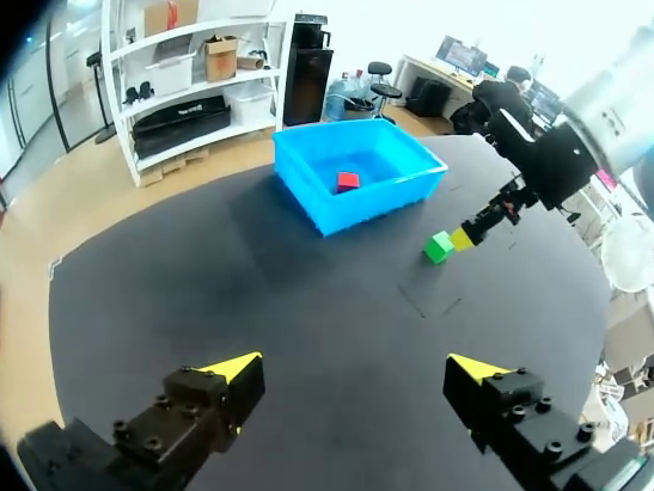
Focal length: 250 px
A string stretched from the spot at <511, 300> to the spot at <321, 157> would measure 388 millimeters.
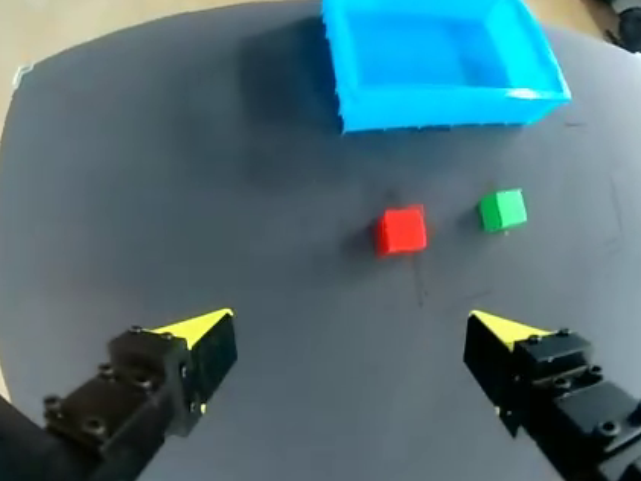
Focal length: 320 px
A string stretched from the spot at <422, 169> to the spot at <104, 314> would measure 318 millimeters.
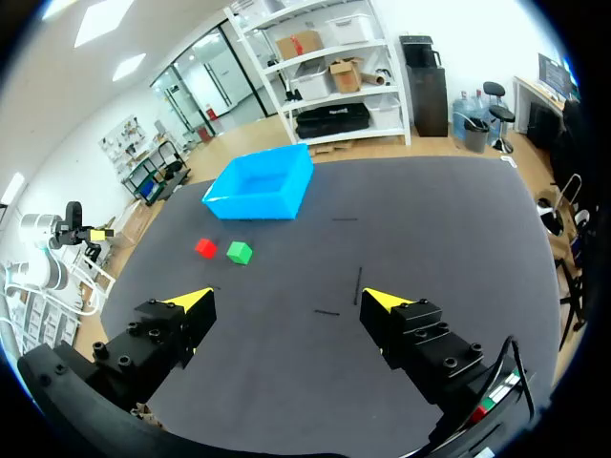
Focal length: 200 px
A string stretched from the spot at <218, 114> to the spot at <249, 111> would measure 785 millimeters.
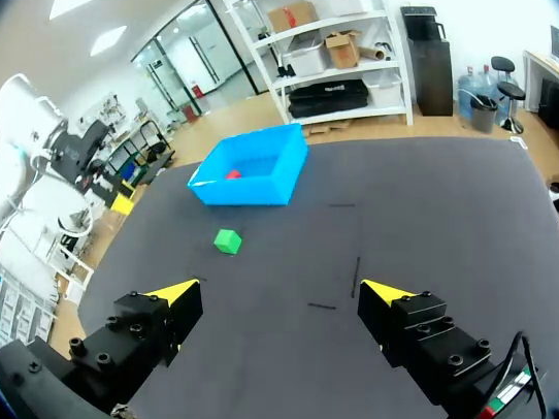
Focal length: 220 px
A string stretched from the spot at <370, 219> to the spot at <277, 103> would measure 1800 millimeters.
